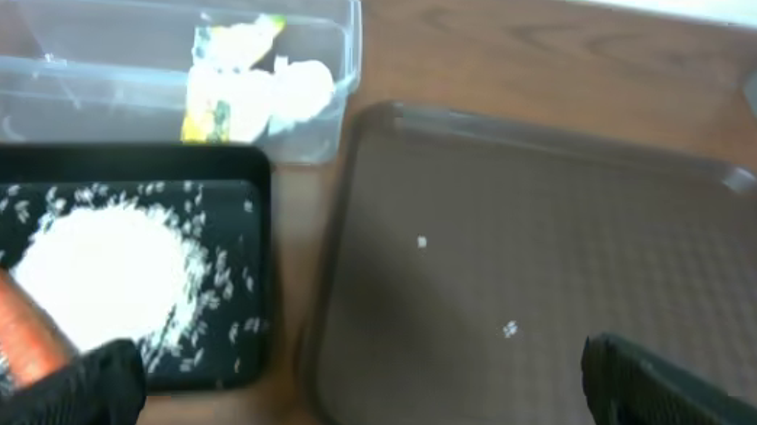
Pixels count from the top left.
The orange carrot-like stick at [32, 345] sideways from the fingers: how far? A rough figure will do. Don't use digits. Answer: Nineteen centimetres left.
how far ahead of the gripper tips is the dark brown serving tray at [525, 237] along its axis
A rough figure will do. Don't use digits. Answer: Twenty-seven centimetres.
Tool tip moves 9 centimetres along its heading. Still short of the orange carrot-like stick at [32, 345] afterwards? Answer: Yes.
Is the dark brown serving tray at [525, 237] sitting left or right of the fingertips? Answer: Right.
